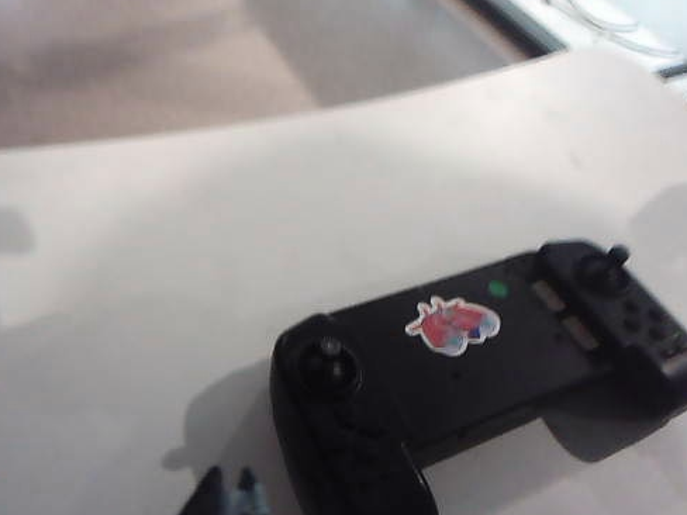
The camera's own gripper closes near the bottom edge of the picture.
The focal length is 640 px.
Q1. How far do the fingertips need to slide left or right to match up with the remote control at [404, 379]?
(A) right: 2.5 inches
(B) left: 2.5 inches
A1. A

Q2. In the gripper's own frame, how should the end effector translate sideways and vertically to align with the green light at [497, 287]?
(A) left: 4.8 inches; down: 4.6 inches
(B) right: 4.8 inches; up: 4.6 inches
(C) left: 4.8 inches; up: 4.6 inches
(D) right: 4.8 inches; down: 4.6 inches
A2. D

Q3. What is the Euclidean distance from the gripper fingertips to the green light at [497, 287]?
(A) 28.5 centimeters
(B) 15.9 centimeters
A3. A

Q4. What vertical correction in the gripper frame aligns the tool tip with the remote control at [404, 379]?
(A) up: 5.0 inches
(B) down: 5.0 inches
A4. B

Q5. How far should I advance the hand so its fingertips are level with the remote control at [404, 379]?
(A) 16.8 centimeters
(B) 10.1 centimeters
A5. A

